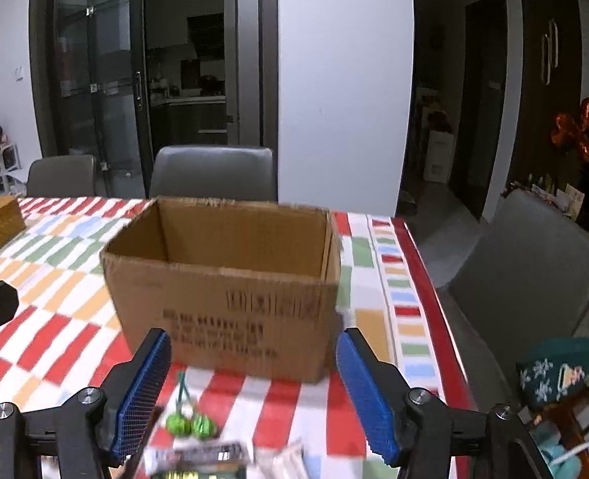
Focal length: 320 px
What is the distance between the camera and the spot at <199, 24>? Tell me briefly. Somewhere near 283.7cm.
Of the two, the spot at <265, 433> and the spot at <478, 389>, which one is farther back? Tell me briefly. The more distant is the spot at <478, 389>.
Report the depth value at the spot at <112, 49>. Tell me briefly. Close to 131.0cm.
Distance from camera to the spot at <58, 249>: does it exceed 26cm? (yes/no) Yes.
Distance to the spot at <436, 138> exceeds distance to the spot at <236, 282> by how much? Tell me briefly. It's 282.1cm deeper.
